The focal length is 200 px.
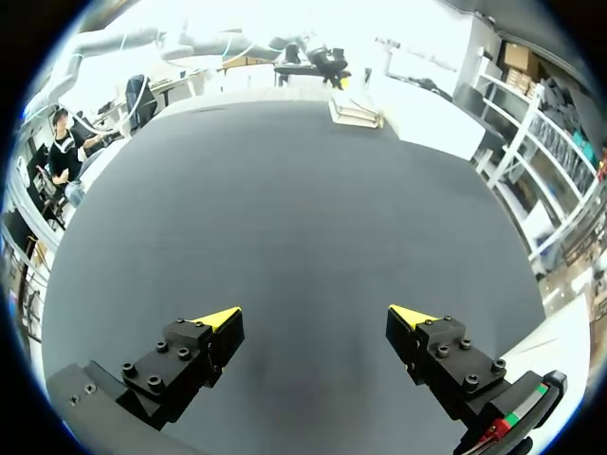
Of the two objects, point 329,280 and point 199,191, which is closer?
point 329,280

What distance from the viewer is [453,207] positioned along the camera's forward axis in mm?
358

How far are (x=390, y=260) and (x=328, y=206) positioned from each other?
0.413 ft

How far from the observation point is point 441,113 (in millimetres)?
413

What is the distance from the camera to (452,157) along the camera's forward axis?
512mm

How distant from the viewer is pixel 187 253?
0.241m

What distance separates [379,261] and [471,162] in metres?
0.646

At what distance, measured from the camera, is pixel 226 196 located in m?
0.309

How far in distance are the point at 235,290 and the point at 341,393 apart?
171 millimetres

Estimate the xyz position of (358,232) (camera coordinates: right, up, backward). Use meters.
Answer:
(0.064, 0.004, -0.290)

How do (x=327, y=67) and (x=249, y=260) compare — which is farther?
(x=327, y=67)

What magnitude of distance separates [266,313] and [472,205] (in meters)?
0.500

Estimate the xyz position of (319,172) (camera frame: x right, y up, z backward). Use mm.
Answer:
(9, 120, -366)

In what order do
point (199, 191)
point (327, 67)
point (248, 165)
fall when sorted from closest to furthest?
point (199, 191)
point (248, 165)
point (327, 67)

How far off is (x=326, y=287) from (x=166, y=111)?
1.040 m

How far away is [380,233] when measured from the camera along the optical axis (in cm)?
29.4

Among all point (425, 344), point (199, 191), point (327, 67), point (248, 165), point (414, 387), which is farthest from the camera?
point (327, 67)

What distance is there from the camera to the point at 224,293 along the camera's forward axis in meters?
0.218

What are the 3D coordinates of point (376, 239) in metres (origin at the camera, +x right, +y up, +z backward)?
(0.091, -0.005, -0.286)

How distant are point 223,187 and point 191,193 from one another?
64mm

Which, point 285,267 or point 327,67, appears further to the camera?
point 327,67

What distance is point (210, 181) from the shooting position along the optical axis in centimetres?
32.9

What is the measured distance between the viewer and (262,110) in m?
0.553
